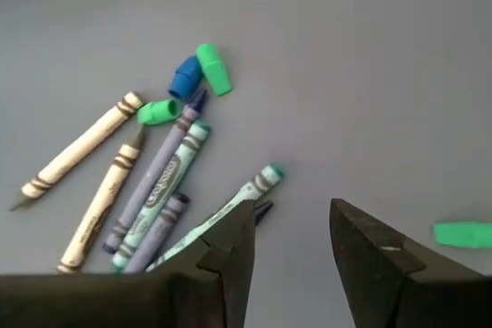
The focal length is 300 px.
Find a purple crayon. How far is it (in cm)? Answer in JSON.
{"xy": [193, 107], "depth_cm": 14.3}
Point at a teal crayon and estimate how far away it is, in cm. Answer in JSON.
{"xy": [186, 153], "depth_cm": 14.1}
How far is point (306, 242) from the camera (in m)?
0.134
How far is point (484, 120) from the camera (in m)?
0.128
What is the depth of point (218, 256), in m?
0.064
